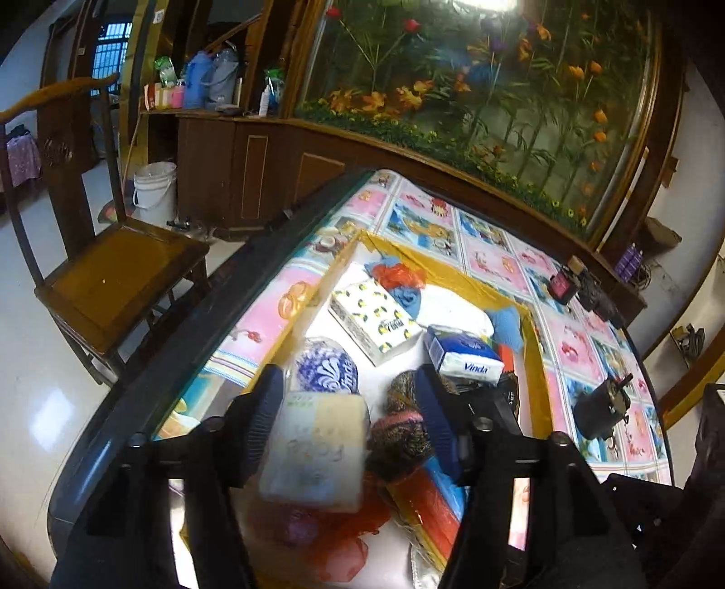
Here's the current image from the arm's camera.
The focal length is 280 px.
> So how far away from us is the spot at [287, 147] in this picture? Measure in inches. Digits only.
48.8
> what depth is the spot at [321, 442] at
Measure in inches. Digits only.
4.3
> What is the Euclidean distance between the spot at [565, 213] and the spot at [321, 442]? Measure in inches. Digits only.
63.8
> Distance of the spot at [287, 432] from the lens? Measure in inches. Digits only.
4.4
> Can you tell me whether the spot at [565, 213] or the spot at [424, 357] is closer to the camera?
spot at [424, 357]
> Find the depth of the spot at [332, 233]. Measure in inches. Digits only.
13.9
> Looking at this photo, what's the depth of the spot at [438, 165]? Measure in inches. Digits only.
44.4
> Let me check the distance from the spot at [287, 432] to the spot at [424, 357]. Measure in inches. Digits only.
6.3
